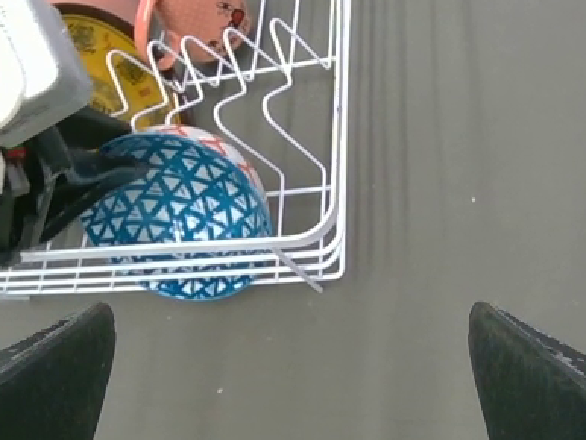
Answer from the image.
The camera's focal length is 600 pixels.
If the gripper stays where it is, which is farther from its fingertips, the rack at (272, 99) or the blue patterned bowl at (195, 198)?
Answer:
rack
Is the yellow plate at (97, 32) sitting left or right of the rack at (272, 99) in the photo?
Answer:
left
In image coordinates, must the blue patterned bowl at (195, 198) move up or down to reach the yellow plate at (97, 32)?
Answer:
up
